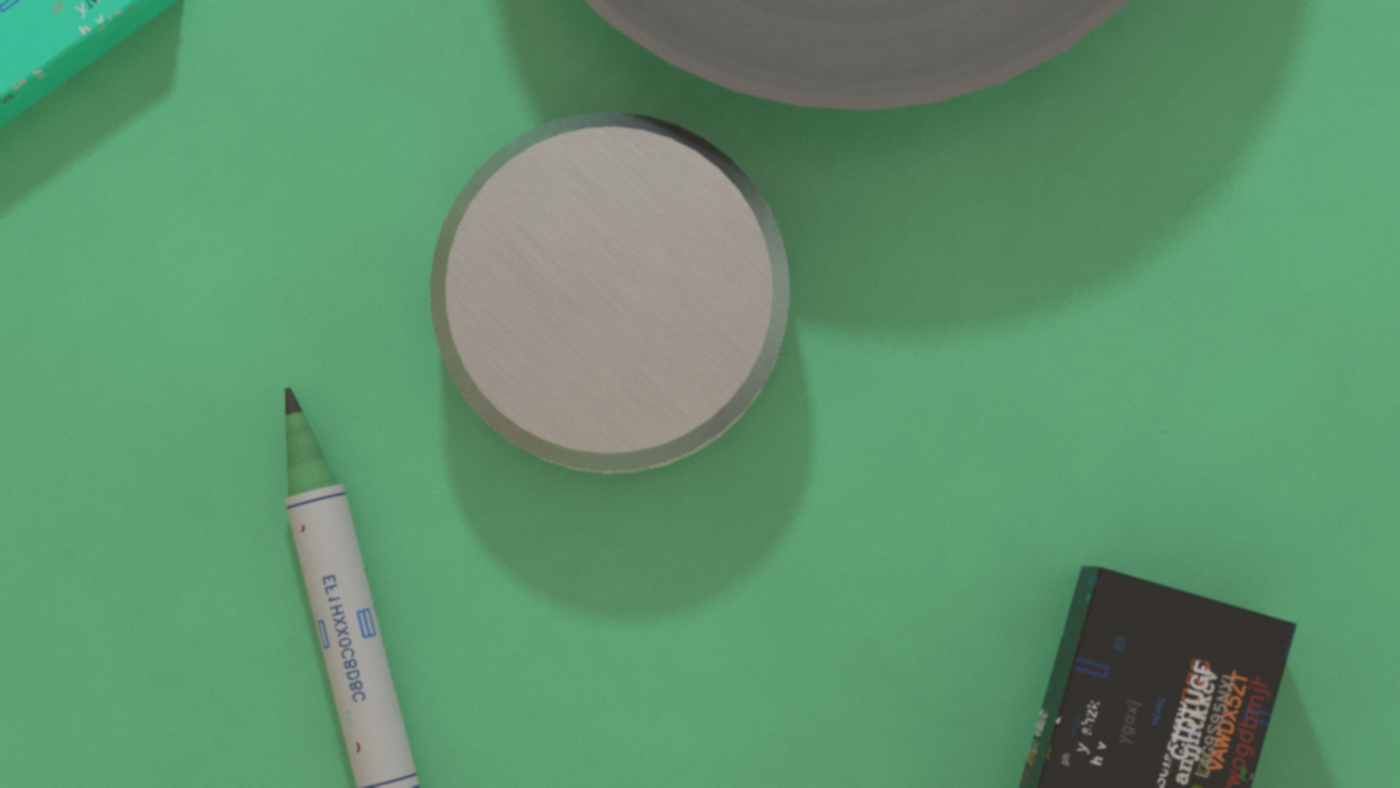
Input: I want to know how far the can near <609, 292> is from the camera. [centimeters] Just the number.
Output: 84.0
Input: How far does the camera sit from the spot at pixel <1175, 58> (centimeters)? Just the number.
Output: 87.8
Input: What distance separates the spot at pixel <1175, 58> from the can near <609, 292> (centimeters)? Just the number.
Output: 15.4
